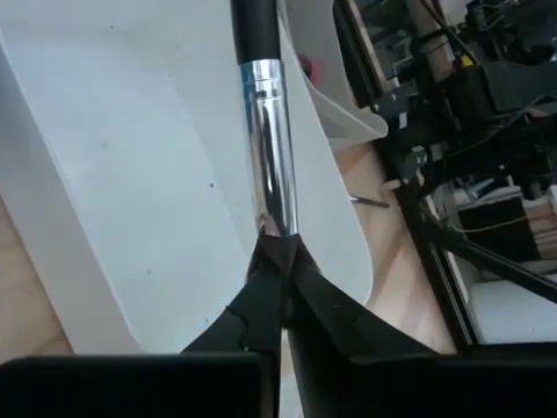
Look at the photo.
<question>Depth to the paintbrush at 267,151, please. (in millimetres) Number only.</question>
<answer>101</answer>
<question>Give me the range from the camera to the spot at pixel 461,303. (in millimetres) Number only.</question>
<answer>604</answer>
<question>Q: distance between the spot at pixel 461,303 and the paintbrush at 267,151, in millimetres? Number only.</question>
<answer>602</answer>
<question>How far back from the lens is the spot at pixel 491,29, in millimetres? Number only.</question>
<answer>1491</answer>
<question>Work out how far the spot at pixel 450,70 is from the camera's viewpoint. (in millimetres) Number only.</question>
<answer>1574</answer>
<question>How far is it from the spot at pixel 139,323 over to the spot at pixel 44,360, in millimetres? Number only.</question>
<answer>152</answer>
<question>Depth to the spot at pixel 139,323, please. (in millimetres) Number only.</question>
<answer>173</answer>
<question>which is deeper the spot at pixel 44,360 or the spot at pixel 210,120</question>
<answer>spot at pixel 210,120</answer>
